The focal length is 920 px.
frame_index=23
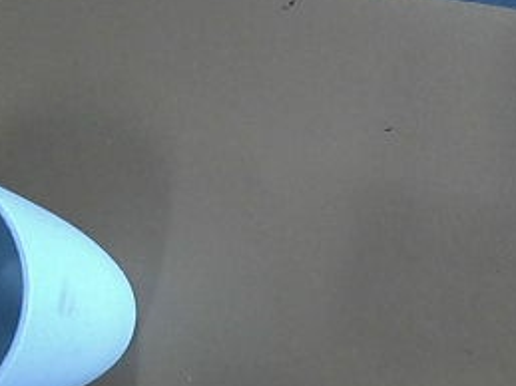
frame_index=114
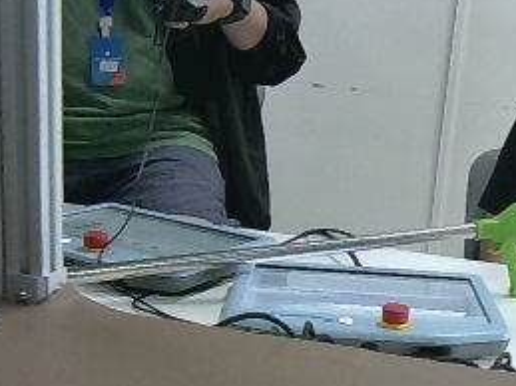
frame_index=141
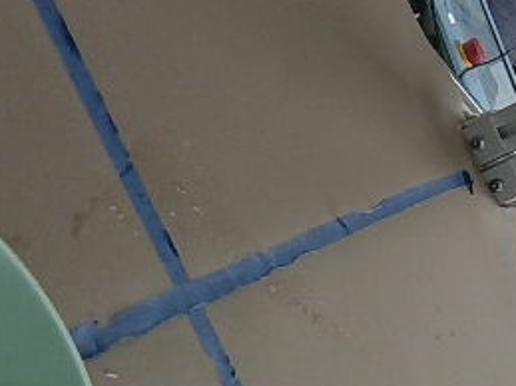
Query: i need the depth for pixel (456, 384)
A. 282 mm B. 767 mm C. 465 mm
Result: C
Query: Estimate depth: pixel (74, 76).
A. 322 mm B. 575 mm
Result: A
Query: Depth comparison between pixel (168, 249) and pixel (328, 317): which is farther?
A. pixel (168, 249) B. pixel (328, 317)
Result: B
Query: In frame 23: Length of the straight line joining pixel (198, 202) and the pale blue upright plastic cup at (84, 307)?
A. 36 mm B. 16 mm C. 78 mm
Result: C
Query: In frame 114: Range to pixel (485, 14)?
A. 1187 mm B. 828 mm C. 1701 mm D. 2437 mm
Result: D
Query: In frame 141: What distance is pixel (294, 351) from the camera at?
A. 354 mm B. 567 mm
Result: A
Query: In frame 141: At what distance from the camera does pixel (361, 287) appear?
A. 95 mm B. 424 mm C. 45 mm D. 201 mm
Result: B
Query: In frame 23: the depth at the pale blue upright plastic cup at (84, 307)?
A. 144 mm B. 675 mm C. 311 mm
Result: C
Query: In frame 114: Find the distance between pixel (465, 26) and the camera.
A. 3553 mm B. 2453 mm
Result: B
